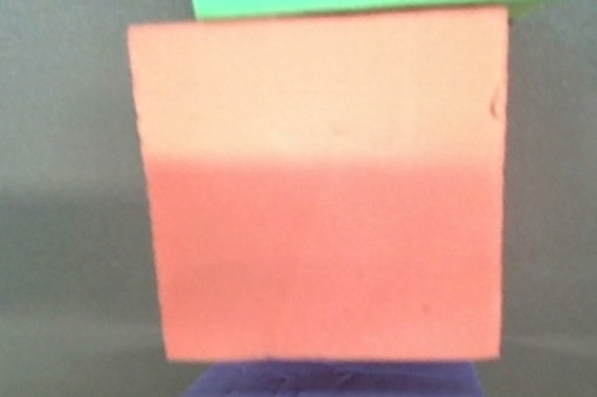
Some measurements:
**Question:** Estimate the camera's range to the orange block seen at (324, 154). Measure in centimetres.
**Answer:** ~11.0 centimetres

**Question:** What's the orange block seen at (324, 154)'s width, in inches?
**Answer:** ~2.3 inches

